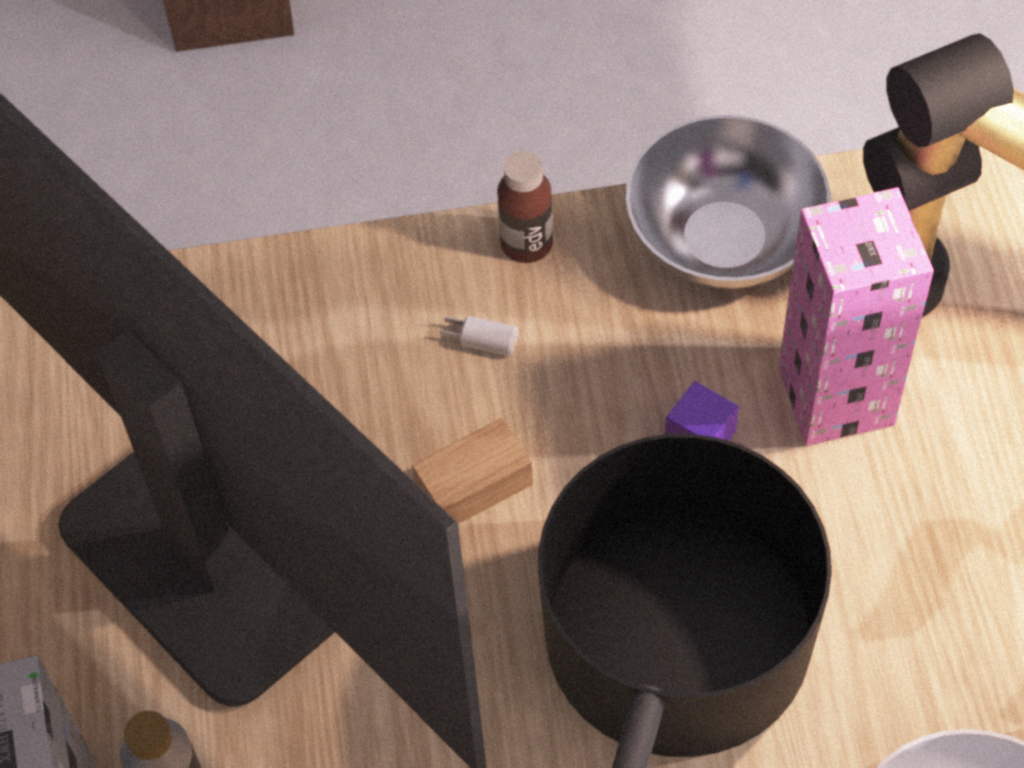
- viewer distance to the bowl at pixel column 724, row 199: 1.7 m.
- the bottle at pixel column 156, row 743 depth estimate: 1.4 m.
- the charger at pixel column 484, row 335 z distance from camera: 1.7 m.
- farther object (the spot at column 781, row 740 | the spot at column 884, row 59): The spot at column 884, row 59.
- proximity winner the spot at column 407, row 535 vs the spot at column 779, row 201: The spot at column 407, row 535.
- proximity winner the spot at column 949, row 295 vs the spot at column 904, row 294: The spot at column 904, row 294.
